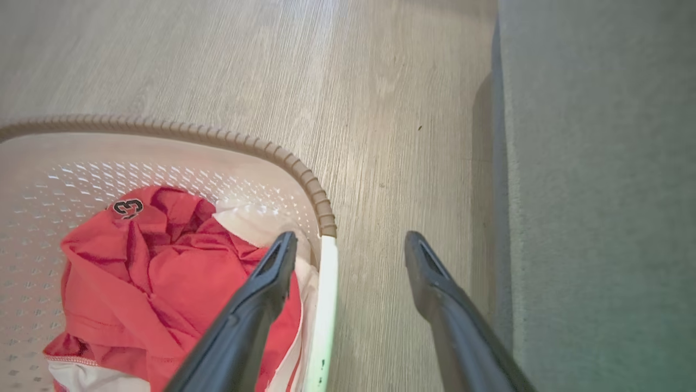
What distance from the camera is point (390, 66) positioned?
418 mm

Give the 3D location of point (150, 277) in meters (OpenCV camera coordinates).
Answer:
(-0.178, 0.075, 0.239)

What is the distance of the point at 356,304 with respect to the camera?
0.953 ft

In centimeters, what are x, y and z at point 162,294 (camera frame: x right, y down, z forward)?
(-16.1, 8.7, 23.0)

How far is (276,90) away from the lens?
0.407 meters

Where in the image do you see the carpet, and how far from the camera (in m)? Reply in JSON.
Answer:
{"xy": [598, 190], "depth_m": 0.124}

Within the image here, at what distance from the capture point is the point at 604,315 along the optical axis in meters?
0.114

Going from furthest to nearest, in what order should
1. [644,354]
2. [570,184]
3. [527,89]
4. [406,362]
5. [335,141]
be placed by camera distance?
[335,141] → [406,362] → [527,89] → [570,184] → [644,354]

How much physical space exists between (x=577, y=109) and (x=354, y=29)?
40.6 centimetres

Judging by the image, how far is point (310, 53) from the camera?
43.4 cm

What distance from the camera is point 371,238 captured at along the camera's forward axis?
31.7 cm

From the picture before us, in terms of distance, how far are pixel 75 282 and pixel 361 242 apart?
0.865ft

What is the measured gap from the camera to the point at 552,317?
0.466 ft

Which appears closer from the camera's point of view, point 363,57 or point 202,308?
point 202,308

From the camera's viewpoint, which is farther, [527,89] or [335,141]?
[335,141]

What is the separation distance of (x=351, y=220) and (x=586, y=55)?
0.810 ft

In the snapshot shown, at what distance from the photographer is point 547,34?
17.2cm

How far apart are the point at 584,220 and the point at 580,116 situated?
56mm
